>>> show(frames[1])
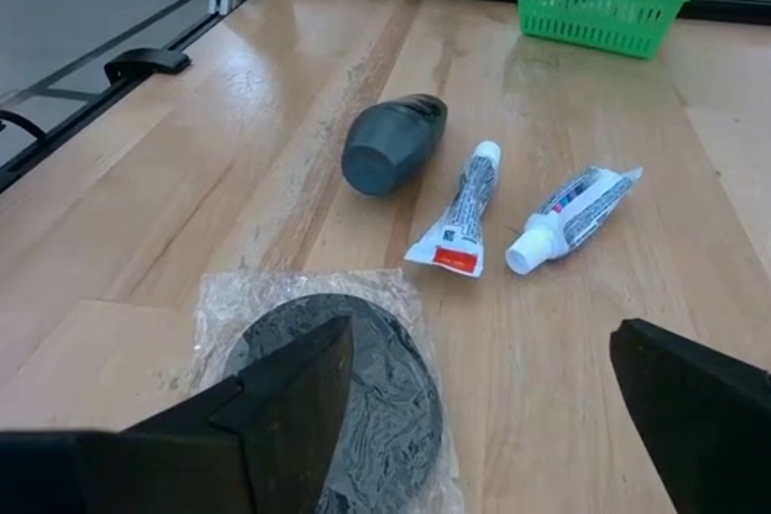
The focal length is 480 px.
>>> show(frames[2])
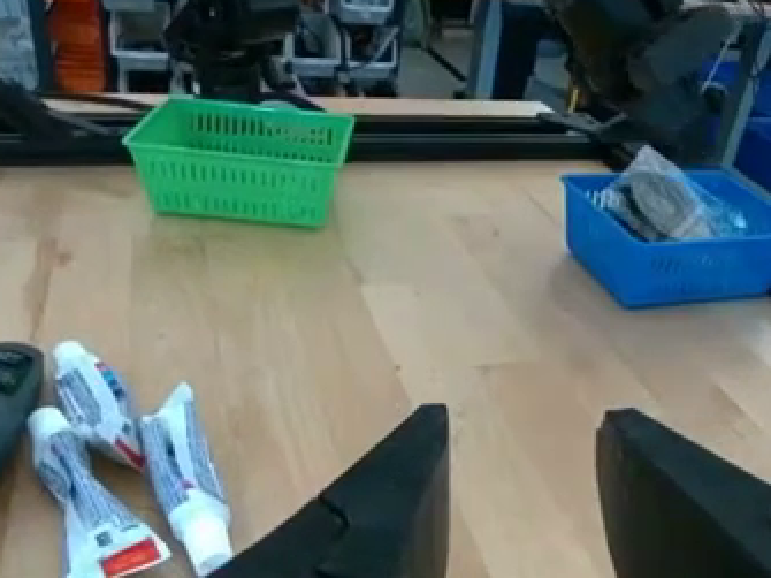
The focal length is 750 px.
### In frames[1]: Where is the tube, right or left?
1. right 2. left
1

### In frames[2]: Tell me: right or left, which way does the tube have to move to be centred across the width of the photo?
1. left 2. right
2

